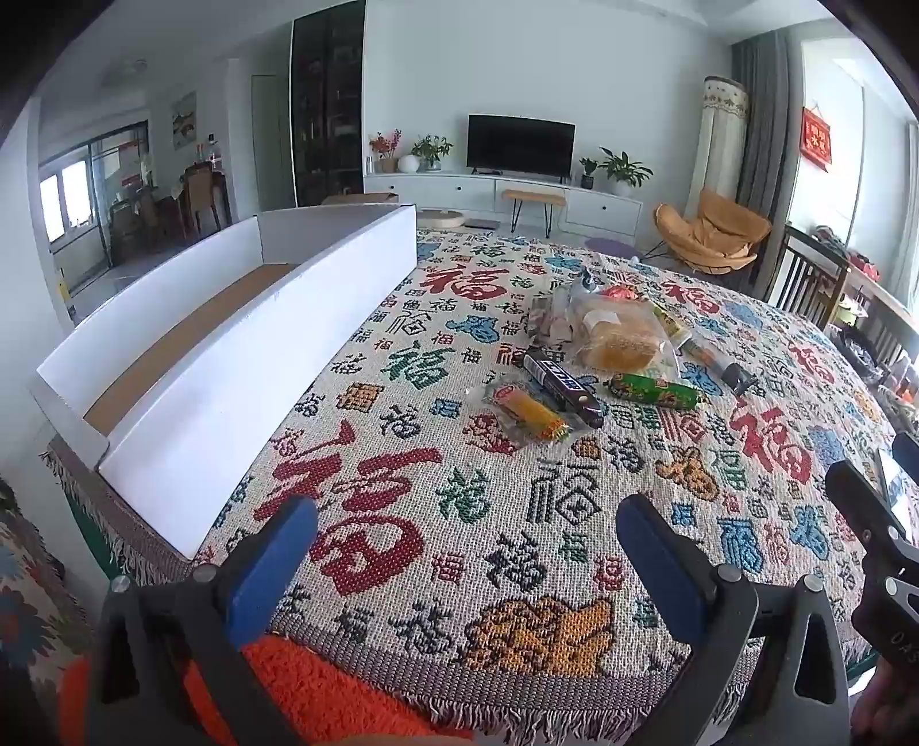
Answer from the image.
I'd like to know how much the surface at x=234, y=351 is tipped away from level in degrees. 89 deg
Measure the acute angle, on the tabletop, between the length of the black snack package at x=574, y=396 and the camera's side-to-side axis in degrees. 67 deg
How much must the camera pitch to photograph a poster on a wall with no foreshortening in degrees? 38 deg
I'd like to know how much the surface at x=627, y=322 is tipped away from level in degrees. 8 deg
